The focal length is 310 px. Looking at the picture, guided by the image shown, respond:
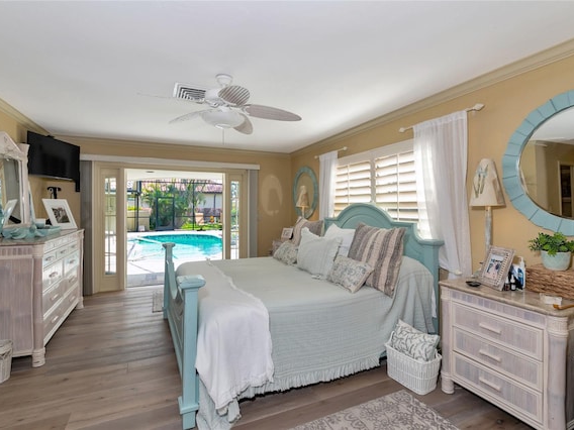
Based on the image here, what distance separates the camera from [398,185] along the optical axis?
10.9ft

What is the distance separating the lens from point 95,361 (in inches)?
107

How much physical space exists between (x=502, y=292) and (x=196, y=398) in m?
2.07

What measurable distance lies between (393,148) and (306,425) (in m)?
2.73

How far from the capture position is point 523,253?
7.30 ft

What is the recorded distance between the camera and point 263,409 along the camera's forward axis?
207 centimetres

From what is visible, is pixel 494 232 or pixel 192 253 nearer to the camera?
pixel 494 232

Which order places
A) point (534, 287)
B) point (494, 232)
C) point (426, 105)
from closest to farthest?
point (534, 287)
point (494, 232)
point (426, 105)

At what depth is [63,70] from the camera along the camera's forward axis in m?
2.41

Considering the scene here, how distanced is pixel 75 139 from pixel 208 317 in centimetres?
419

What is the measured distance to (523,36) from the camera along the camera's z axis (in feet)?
6.10

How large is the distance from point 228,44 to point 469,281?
232 cm

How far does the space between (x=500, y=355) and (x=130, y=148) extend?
5.28 meters

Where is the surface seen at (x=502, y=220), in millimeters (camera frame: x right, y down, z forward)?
(1692, 43, 2353)

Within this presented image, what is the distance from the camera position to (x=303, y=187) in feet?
16.4

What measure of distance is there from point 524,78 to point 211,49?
225cm

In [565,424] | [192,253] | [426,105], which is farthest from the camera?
[192,253]

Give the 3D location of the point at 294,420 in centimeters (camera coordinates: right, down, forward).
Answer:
(5, 131, 195)

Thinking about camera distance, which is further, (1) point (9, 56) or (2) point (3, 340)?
(2) point (3, 340)

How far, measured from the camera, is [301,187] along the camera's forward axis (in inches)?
202

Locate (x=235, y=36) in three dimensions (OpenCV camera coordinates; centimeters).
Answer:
(-31, -110, 190)

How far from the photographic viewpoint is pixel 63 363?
8.83 feet

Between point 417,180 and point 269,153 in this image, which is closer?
point 417,180
